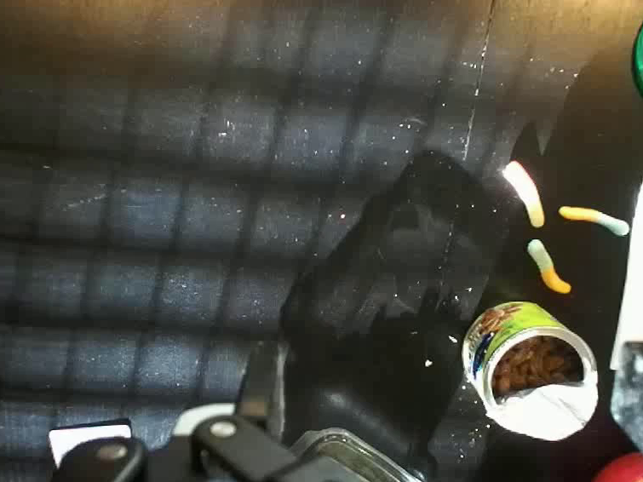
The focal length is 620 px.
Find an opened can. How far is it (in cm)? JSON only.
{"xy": [519, 321], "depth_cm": 45.9}
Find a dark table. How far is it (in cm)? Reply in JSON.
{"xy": [170, 192], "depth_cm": 46.5}
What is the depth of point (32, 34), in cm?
43.1
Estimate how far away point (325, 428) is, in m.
0.525
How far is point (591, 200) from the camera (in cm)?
47.7
